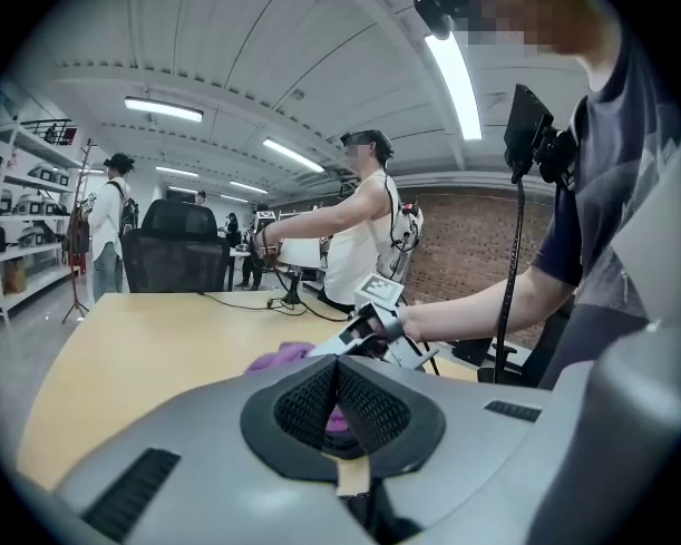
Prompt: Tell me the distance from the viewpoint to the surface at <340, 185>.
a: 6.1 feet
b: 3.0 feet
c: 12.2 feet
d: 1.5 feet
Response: c

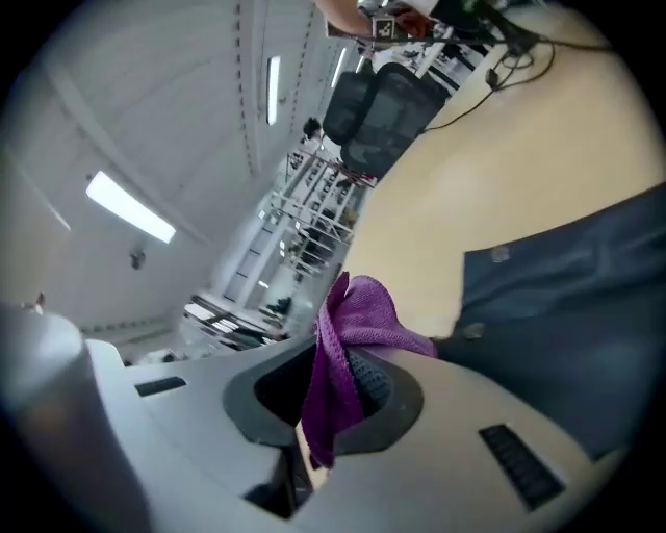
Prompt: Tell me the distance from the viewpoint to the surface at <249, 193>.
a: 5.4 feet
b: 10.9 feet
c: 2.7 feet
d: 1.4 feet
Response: b

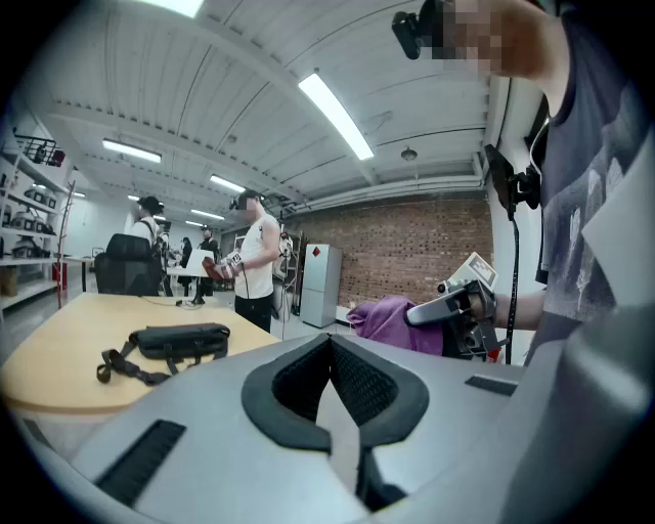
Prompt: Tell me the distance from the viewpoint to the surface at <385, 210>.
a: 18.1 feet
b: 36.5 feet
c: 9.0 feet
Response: c

